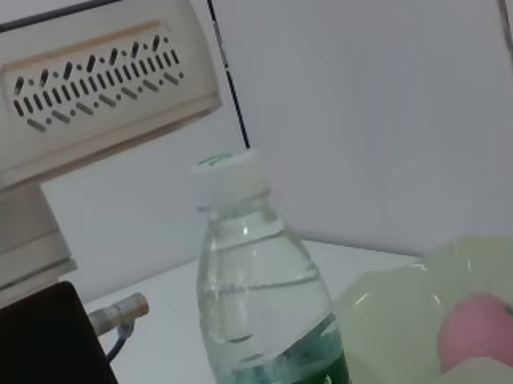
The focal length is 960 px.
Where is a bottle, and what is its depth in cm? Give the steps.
Pixel: (281, 383)
Endpoints: (211, 368), (339, 335)
Span in pixels = sqrt((339 - 211)**2 + (368 - 335)**2) = 132 px
Physical span ~ 5.9 cm
Depth = focal length * physical span / span in pixels = 960 * 5.9 / 132 = 42.9 cm
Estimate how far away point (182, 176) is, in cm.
101.8
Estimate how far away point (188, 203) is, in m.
1.025
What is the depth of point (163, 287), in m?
0.957
